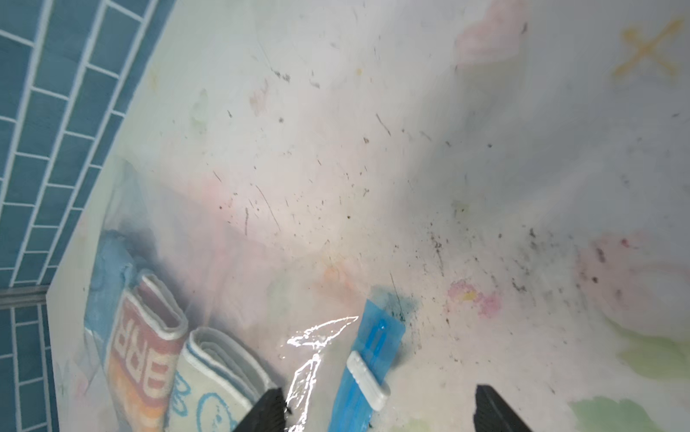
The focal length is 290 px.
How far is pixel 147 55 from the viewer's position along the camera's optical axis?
18.38 inches

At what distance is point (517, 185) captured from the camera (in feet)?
0.462

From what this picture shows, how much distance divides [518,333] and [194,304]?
12.33 inches

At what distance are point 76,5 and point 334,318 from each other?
0.475 metres

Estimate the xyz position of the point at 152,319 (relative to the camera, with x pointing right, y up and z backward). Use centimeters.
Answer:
(-19.2, -9.8, -30.7)

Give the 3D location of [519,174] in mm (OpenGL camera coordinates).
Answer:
(89, 19, -140)

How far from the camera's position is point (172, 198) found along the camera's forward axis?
1.223 feet

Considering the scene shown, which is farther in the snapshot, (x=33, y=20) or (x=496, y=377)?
(x=33, y=20)

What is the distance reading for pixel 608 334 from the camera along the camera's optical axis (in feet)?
0.371

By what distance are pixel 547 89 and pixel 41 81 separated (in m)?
0.600

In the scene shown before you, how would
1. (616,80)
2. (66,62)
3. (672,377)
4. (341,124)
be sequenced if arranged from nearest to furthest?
1. (672,377)
2. (616,80)
3. (341,124)
4. (66,62)

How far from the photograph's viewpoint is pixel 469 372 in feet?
0.481

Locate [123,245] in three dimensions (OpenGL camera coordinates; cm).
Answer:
(-30.1, -3.9, -42.7)

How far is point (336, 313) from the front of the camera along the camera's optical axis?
0.673ft

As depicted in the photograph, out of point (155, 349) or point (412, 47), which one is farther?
point (155, 349)

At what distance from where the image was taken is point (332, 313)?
0.680ft

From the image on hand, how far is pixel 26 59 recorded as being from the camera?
42.0 cm

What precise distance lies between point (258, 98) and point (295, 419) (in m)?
0.257

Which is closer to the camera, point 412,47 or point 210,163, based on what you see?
point 412,47

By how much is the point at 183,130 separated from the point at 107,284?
0.213 m

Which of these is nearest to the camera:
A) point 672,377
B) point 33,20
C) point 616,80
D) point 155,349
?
point 672,377

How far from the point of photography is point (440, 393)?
0.510 feet

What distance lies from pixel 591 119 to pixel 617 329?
87 millimetres
